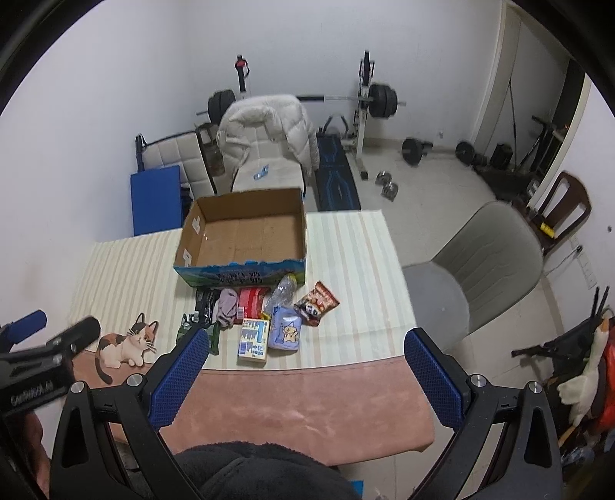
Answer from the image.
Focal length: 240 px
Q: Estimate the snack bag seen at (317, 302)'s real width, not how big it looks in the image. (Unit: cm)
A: 9.3 cm.
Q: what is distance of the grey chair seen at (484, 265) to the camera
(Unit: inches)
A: 29.7 in.
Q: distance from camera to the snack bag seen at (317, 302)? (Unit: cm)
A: 56.3 cm.
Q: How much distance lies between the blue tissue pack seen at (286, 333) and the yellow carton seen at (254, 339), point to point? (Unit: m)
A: 0.076 m.
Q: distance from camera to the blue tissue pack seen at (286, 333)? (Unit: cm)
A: 52.8 cm.
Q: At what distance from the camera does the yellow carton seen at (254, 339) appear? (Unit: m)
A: 0.509 m.
